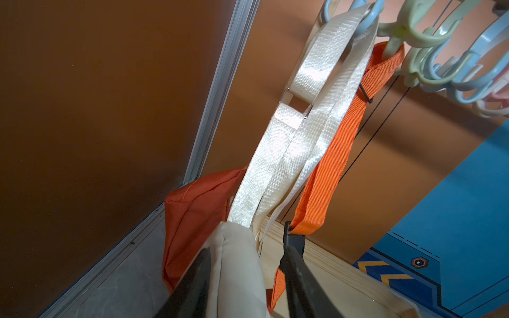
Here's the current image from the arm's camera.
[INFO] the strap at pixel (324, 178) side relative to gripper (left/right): Right
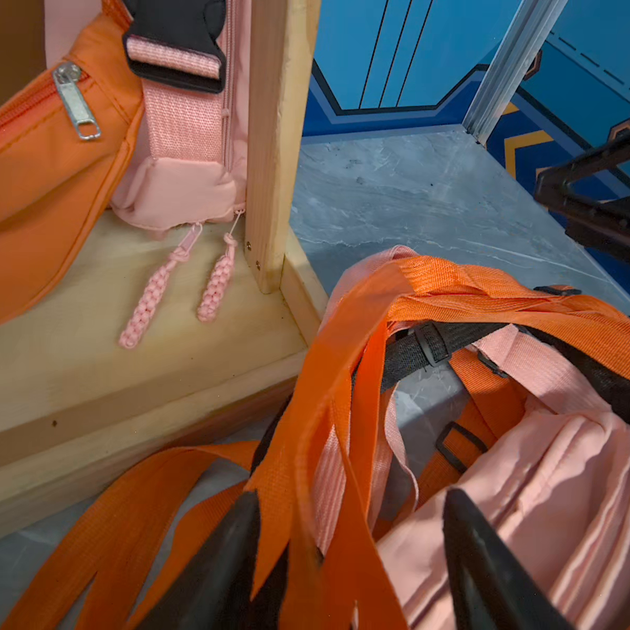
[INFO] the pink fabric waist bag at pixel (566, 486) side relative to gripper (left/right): Right
